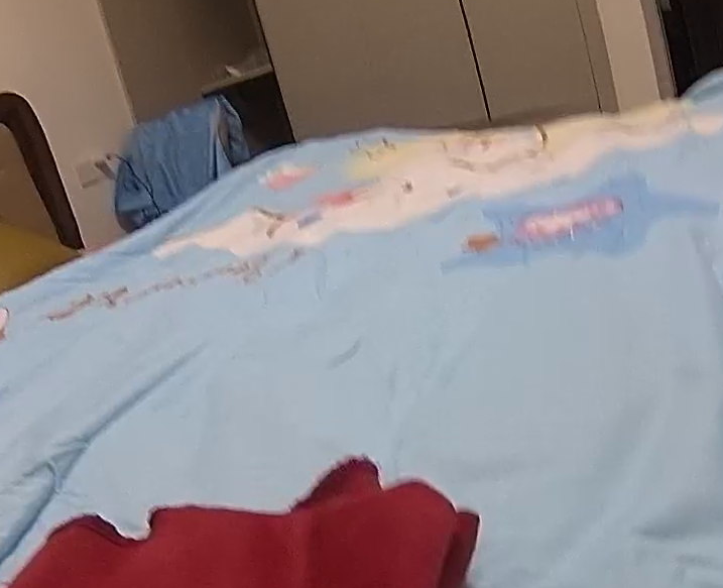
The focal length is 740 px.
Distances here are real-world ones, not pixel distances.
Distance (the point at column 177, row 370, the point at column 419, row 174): 29 inches
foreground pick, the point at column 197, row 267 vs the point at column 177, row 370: the point at column 177, row 370
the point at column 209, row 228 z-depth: 54 inches
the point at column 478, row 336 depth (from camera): 21 inches
